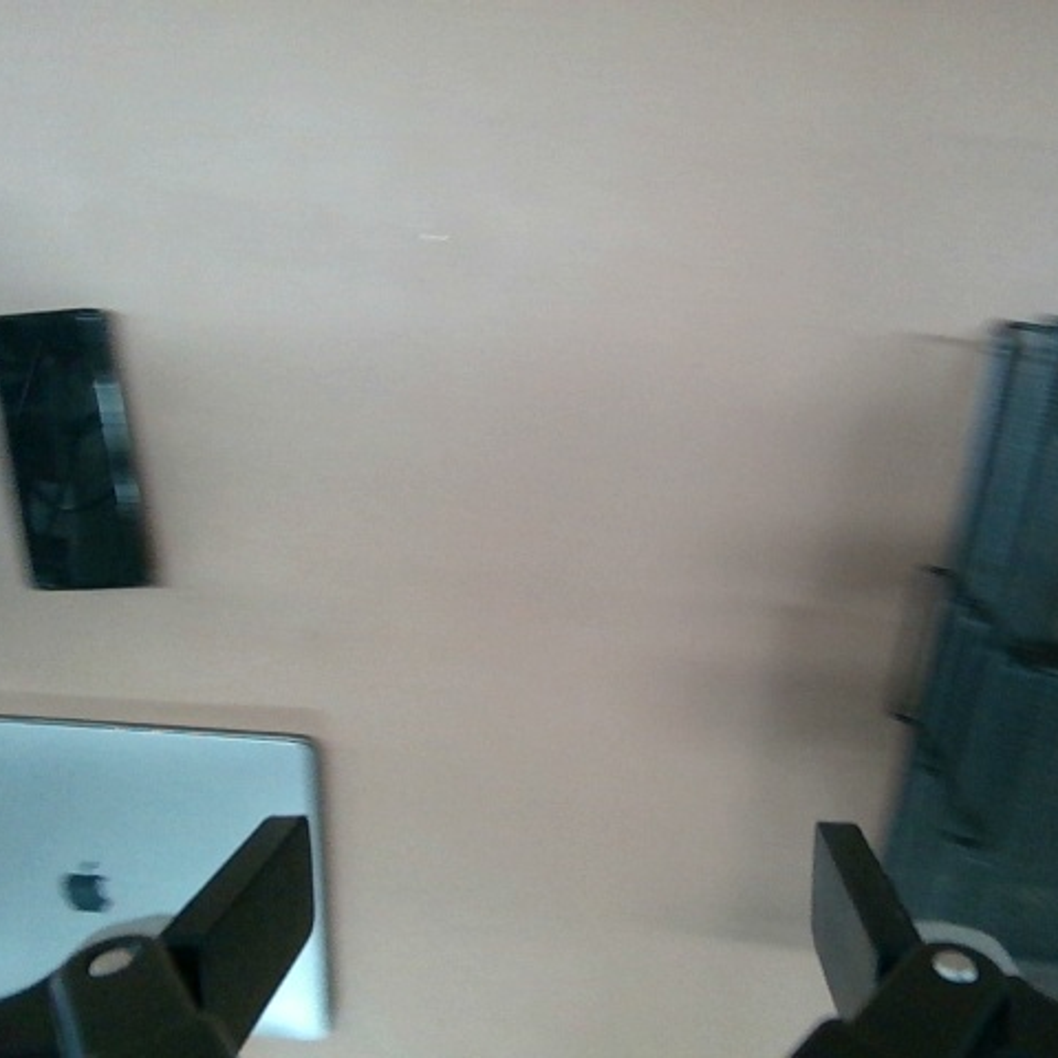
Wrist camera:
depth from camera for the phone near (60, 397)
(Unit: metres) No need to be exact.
Roughly 0.48 metres from the viewpoint.

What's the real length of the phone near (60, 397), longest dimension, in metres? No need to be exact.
It's 0.16 metres long.

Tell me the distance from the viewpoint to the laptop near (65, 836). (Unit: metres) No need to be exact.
It's about 0.53 metres away.

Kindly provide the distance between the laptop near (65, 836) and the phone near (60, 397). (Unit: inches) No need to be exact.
Approximately 11 inches.

